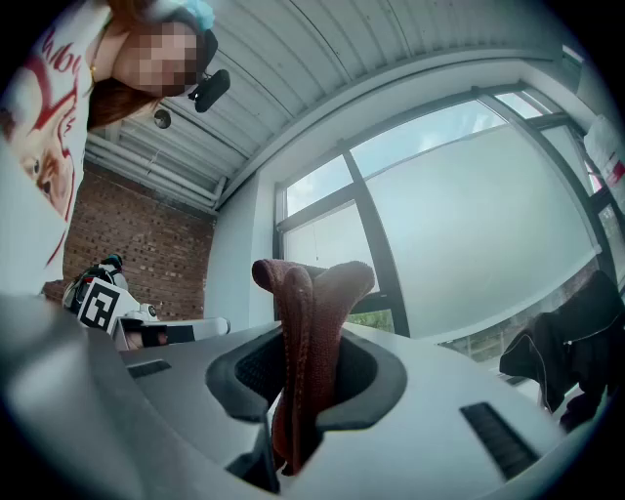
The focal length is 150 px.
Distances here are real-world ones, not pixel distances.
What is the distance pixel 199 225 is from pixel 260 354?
247.2cm

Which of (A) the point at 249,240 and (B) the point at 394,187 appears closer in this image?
(B) the point at 394,187

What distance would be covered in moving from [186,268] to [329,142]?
2.297 m

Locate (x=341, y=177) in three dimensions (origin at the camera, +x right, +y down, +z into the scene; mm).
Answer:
(278, -649, 1302)

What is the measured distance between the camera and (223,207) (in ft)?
6.876

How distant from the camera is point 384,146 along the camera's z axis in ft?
3.655

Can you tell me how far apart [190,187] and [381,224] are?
2.269 metres

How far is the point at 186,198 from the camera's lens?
1.683 m

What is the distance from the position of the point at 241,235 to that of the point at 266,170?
2.782ft

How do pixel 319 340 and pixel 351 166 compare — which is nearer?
pixel 319 340

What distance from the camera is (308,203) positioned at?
1463 millimetres

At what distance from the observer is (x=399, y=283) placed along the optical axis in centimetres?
73.3

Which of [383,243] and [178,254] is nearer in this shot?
[383,243]

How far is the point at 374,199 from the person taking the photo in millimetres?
1038

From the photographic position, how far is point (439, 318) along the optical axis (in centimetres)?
60.7

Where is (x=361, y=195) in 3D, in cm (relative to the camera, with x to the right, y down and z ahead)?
(36.6, -37.0, 102.0)

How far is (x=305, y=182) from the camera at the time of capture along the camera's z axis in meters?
1.600
